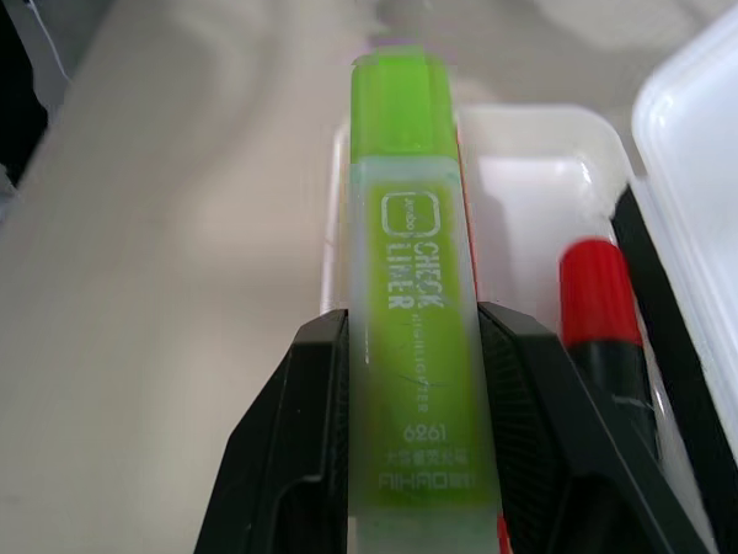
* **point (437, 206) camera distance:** 100 millimetres.
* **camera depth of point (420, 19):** 233 millimetres.
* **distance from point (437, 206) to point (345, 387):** 44 millimetres.
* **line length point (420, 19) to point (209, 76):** 104 millimetres.
